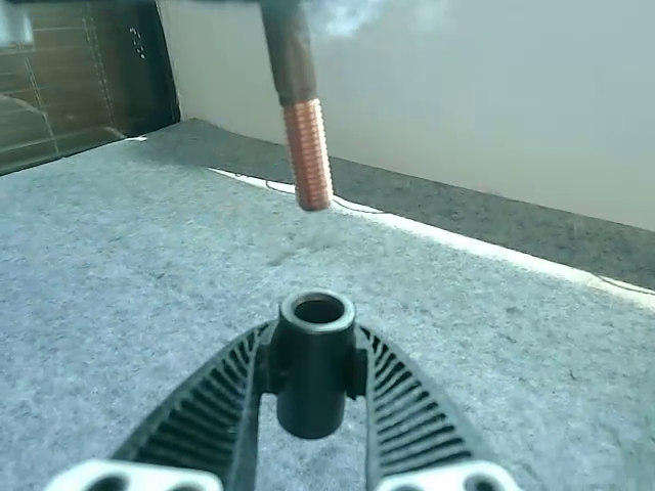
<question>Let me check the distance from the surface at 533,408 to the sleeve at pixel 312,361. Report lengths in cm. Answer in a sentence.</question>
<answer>Measured in 3D, the distance from the surface at 533,408 to the sleeve at pixel 312,361 is 19.6 cm.</answer>
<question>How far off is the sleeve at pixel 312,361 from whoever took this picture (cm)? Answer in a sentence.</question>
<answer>The photo places the sleeve at pixel 312,361 at a depth of 11.1 cm.</answer>
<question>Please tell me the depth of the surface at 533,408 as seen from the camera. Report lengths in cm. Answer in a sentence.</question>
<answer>In this image, the depth of the surface at 533,408 is roughly 25.7 cm.</answer>
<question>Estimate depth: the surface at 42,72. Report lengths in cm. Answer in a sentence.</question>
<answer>Along the camera's viewing axis, the surface at 42,72 is 62.4 cm out.</answer>
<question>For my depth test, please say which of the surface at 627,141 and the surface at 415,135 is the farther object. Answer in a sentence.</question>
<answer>Of the surface at 627,141 and the surface at 415,135, the more distant from the viewpoint is the surface at 415,135.</answer>
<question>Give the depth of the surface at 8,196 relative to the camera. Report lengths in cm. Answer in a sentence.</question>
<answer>The distance between the lens and the surface at 8,196 is 52.8 cm.</answer>
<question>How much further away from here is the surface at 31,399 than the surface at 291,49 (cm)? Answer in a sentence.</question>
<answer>The surface at 31,399 sits deeper in the scene than the surface at 291,49, by 17.7 cm.</answer>
